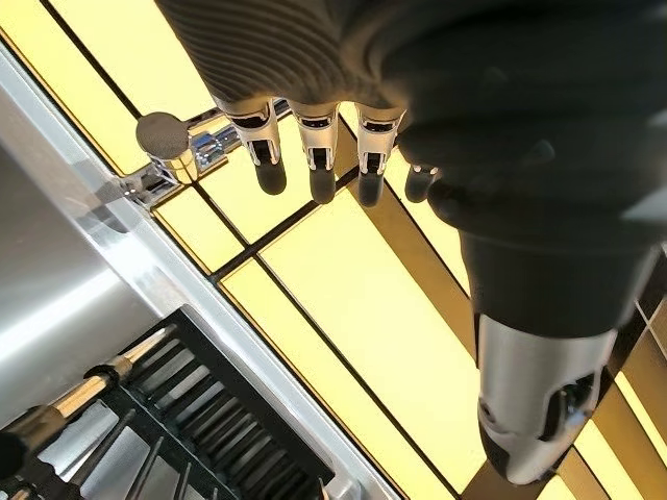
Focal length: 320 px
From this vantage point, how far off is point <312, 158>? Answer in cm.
about 17.6 cm
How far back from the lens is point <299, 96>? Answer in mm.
about 80 mm
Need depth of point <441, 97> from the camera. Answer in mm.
about 53 mm
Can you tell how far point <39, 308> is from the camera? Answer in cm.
about 29.1 cm
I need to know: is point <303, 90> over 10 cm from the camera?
nope
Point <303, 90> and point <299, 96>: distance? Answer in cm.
about 0.3 cm
